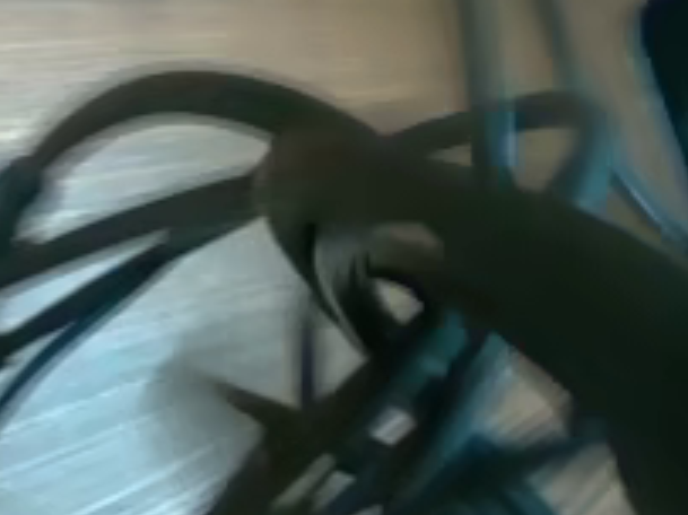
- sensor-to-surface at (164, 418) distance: 0.399 m.
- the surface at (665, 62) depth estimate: 0.154 m.
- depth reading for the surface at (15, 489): 0.346 m.
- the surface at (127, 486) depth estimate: 0.382 m.
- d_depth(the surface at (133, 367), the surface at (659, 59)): 0.237 m.
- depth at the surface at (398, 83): 0.545 m.
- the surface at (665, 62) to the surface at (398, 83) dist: 0.396 m.
